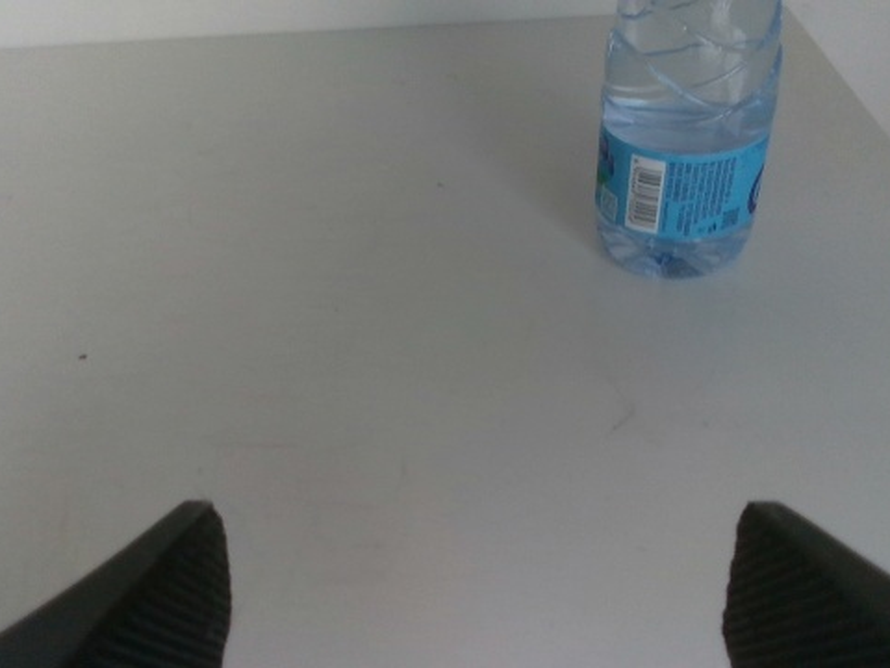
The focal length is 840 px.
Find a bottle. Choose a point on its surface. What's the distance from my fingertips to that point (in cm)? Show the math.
Where the fingertips would meet: pixel (475, 564), depth ≈ 11.9 cm
Bottle: pixel (692, 238), depth ≈ 32.9 cm
Forward = object depth - fingertip depth = 32.9 - 11.9 = 21.0 cm
Right of the fingertips ≈ 9.8 cm
Down from the fingertips ≈ -7.1 cm
Distance = √(forward² + right² + down²) = √(21.0² + 9.8² + (-7.1)²) = 24.2 cm
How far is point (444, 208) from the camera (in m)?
0.41
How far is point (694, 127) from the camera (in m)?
0.30
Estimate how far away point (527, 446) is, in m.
0.29
